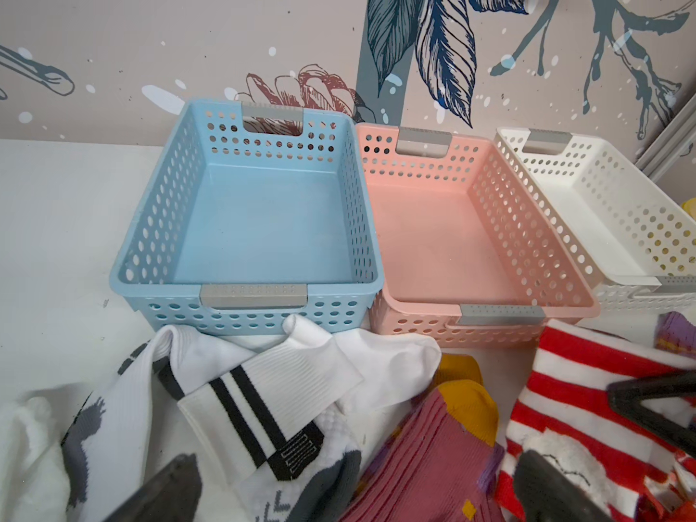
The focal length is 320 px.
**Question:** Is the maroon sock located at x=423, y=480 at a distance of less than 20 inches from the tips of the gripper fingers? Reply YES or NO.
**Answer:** YES

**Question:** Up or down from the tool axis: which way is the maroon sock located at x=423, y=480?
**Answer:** down

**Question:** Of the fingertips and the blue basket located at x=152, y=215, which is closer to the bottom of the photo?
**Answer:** the fingertips

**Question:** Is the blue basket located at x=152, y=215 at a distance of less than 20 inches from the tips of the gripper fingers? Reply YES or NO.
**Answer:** YES

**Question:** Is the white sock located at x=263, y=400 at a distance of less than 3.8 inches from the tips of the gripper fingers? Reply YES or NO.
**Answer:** NO

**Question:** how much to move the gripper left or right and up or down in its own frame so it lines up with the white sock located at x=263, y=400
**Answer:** 2.8 inches to the left, 4.4 inches down

